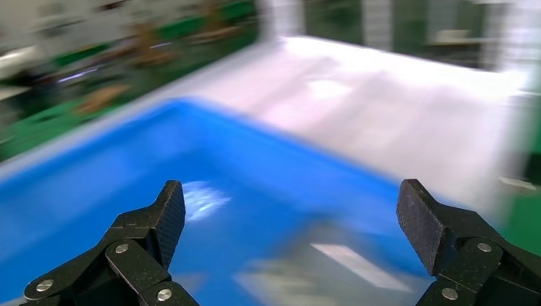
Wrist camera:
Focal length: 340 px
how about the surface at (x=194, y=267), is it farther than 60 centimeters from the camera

no

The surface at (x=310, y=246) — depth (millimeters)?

386

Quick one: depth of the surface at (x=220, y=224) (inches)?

16.6

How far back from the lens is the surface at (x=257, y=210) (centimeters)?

43.8

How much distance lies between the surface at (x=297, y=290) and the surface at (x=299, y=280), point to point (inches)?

0.5

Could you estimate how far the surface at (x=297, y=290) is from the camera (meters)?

0.343

